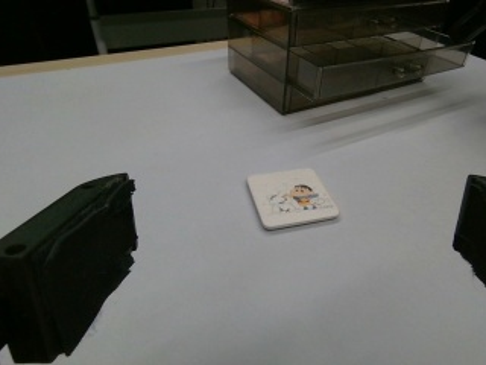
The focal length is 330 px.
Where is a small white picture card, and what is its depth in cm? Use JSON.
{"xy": [292, 198], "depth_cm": 24.7}
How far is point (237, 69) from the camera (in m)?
0.410
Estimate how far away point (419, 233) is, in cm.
23.6
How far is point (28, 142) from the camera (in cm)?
29.0
